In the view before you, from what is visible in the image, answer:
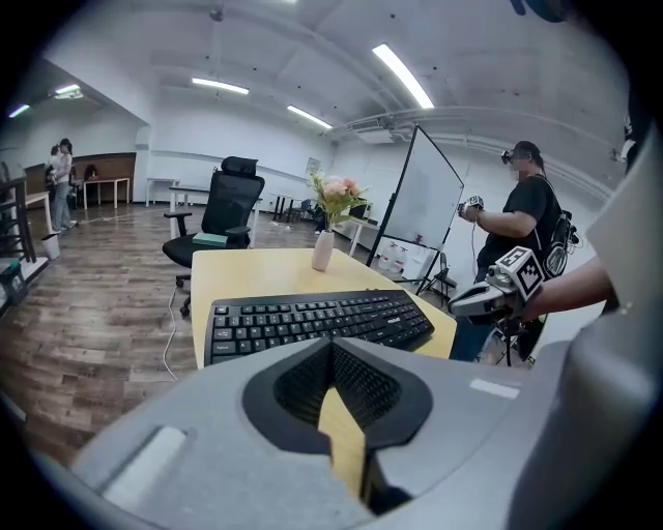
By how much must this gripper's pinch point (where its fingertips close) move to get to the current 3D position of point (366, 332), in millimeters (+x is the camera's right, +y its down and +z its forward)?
(57, 74, 160)

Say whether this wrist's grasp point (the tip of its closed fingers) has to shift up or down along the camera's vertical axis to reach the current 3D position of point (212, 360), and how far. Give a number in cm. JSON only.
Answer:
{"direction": "down", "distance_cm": 6.8}

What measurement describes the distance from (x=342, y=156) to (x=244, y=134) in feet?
10.67

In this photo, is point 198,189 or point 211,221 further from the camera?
point 198,189

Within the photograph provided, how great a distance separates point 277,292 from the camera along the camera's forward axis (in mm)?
357

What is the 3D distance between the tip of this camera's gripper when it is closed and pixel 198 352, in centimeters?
21.9

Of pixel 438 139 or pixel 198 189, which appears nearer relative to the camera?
pixel 198 189

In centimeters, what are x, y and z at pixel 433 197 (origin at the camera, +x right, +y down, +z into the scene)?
(100.3, -65.3, 130.7)

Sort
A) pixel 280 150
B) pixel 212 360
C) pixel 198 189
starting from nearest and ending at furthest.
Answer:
pixel 212 360, pixel 198 189, pixel 280 150

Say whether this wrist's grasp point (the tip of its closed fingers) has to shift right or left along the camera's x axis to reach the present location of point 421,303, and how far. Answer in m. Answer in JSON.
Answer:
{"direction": "right", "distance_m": 0.312}

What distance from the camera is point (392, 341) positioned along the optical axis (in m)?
0.27

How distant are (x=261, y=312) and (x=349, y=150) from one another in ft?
19.43

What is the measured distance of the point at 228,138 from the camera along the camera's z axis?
3.23m

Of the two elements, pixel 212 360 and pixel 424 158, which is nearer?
pixel 212 360

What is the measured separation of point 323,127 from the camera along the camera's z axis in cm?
405.1

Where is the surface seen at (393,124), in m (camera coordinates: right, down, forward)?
(1.408, -3.160, 2.717)

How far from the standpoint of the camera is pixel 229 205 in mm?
1169

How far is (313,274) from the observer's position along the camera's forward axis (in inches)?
19.22

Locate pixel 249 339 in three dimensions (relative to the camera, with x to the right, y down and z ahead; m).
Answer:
(-0.112, 0.104, 0.189)

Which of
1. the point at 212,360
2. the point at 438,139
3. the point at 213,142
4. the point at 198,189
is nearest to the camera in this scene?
the point at 212,360

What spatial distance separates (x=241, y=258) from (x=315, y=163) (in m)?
5.85

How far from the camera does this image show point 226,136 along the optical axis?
3.17 m

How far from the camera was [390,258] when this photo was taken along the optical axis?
3291mm

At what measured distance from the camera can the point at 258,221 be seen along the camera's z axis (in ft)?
13.28

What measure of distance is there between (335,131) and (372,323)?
5747 millimetres

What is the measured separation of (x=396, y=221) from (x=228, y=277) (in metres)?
1.23

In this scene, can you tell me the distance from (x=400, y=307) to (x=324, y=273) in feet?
0.85
